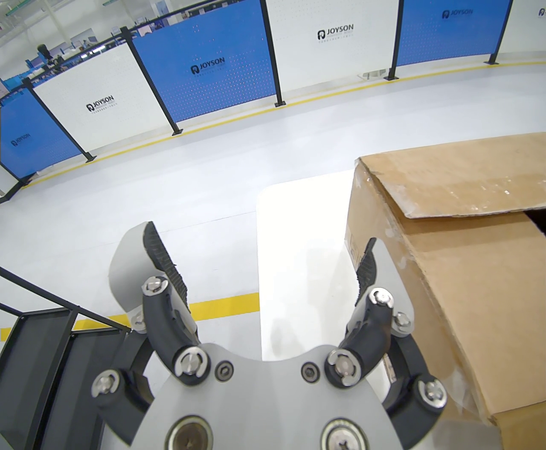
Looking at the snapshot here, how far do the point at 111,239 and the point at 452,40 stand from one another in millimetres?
4256

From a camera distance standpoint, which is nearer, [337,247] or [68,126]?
[337,247]

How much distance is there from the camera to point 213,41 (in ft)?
6.72

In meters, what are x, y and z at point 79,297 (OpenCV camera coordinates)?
(-1.189, 0.429, 1.239)

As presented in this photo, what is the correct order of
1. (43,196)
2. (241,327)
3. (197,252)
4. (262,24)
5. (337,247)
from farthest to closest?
(43,196) → (262,24) → (197,252) → (241,327) → (337,247)

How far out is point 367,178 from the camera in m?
0.17

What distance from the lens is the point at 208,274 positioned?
1179mm

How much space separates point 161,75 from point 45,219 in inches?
78.86

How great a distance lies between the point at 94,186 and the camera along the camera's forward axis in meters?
2.20

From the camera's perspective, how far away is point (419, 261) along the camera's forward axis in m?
0.12

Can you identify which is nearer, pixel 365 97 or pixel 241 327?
pixel 241 327

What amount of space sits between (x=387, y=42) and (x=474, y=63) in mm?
1368

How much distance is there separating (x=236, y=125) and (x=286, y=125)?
25.01 inches

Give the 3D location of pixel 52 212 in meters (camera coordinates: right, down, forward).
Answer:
(-2.269, -0.185, 2.038)

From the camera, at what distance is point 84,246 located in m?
1.56

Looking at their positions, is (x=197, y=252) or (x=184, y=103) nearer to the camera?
(x=197, y=252)

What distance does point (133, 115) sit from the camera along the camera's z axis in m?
2.47

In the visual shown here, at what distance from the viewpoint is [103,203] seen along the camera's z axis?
1.92 meters

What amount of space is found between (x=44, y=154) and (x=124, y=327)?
11.059 feet

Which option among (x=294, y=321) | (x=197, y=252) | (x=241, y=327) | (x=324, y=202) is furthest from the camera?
(x=197, y=252)

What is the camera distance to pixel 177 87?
7.631 ft

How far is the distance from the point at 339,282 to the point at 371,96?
2.76 meters

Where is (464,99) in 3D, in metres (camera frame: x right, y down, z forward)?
(2.024, -1.333, 1.879)
